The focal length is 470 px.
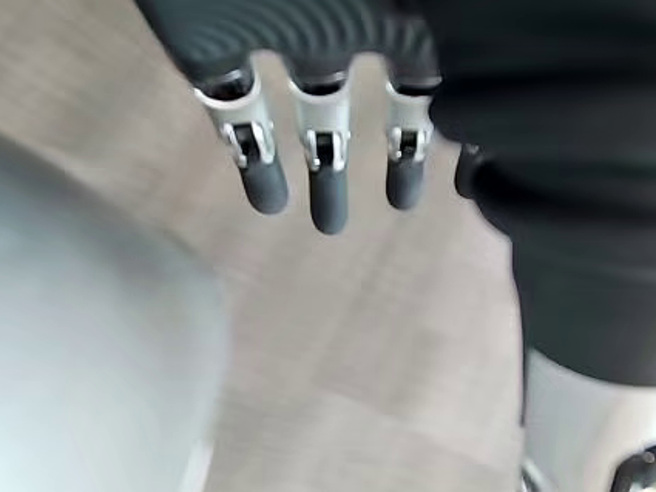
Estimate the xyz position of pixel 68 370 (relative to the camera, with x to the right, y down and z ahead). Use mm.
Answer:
(-93, 46, 175)

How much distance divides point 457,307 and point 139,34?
1.822ft

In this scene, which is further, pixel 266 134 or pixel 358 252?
pixel 358 252

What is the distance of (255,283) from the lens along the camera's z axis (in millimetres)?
617

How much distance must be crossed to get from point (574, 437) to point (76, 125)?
0.612m

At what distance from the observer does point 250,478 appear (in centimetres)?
58.6

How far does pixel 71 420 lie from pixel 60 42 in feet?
1.745

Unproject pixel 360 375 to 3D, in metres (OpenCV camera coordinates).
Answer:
(0.047, 0.186, 0.654)

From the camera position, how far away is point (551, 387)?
66mm

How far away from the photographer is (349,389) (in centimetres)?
64.6

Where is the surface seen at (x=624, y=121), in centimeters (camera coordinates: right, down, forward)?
(3.0, -1.3, 4.7)

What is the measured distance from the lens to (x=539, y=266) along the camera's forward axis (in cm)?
6.0

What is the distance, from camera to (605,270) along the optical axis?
0.175 feet

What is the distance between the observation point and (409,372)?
0.681 m

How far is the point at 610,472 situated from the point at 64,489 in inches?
6.80

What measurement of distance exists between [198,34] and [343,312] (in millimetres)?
592

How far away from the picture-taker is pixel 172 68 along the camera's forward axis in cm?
61.3

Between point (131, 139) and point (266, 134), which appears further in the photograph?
point (131, 139)

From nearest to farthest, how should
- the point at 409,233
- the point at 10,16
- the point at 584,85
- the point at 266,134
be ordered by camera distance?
the point at 584,85, the point at 266,134, the point at 10,16, the point at 409,233

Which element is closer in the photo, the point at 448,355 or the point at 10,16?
the point at 10,16

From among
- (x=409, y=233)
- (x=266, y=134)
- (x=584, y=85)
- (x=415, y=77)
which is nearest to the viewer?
(x=584, y=85)

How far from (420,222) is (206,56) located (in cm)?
65.1

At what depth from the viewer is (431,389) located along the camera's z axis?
691mm
